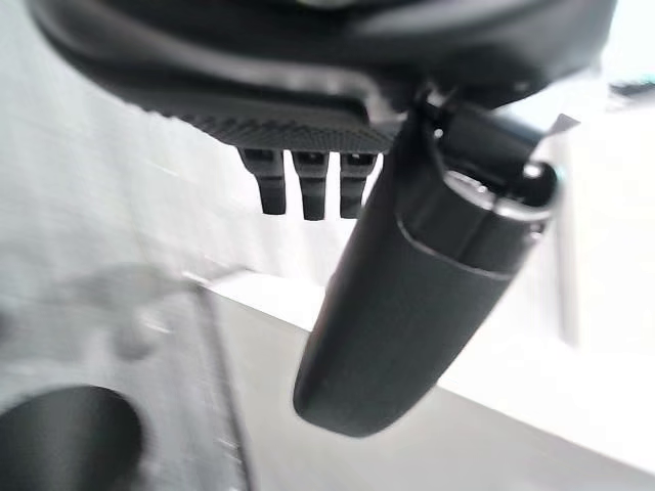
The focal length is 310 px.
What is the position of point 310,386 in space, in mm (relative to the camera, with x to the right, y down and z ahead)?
(-7, 30, 71)

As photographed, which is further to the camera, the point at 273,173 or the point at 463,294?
the point at 273,173

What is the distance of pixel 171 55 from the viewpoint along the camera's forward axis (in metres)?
0.044

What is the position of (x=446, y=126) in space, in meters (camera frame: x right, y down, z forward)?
(0.016, -0.020, 0.047)

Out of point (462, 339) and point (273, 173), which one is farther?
point (273, 173)

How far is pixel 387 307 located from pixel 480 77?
0.038 m

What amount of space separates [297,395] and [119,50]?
0.246 feet

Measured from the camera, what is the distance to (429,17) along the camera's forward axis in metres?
0.038

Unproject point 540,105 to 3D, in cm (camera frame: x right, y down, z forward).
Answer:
(2.9, -2.2, 4.6)

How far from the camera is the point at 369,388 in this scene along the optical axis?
65 mm

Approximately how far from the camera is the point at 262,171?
0.420 ft

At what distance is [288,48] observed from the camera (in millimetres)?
43

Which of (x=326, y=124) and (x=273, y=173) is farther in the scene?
(x=273, y=173)

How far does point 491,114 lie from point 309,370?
0.060 meters

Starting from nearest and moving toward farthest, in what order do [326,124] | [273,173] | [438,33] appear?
[438,33], [326,124], [273,173]

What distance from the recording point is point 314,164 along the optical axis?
0.413ft

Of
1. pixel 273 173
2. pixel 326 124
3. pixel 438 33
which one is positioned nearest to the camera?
pixel 438 33

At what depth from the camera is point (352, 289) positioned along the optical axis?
0.057 metres

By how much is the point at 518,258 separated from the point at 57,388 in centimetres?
65.6

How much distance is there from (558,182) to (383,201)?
0.027 m

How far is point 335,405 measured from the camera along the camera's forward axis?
0.229 ft

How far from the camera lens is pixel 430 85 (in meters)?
0.047
